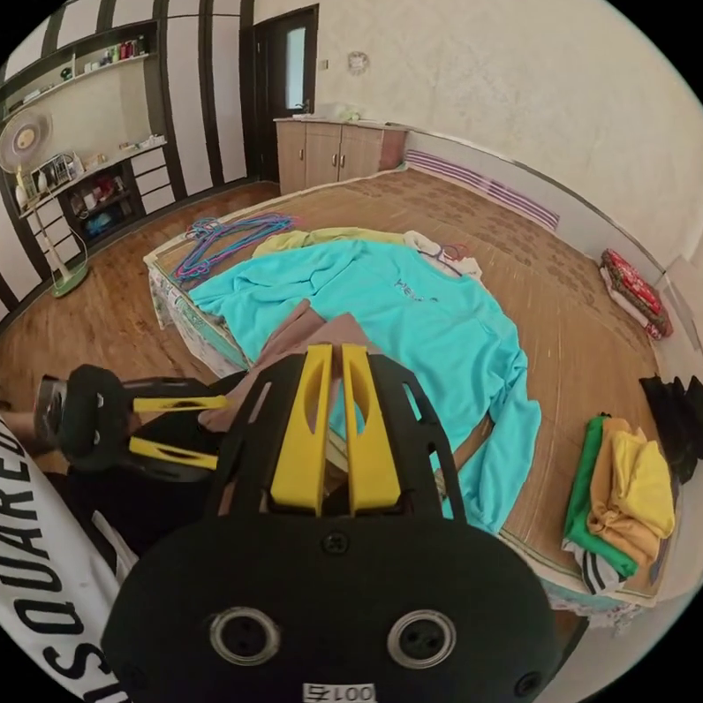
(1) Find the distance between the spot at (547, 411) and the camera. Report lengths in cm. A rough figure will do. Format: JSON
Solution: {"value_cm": 48}
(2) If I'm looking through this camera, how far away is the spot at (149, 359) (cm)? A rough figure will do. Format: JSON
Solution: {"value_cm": 100}
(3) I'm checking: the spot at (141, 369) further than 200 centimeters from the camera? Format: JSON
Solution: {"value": false}
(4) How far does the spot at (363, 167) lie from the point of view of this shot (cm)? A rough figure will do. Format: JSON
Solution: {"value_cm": 158}
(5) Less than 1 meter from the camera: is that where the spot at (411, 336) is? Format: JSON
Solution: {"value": true}
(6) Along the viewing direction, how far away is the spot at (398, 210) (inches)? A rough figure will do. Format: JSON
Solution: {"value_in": 41}
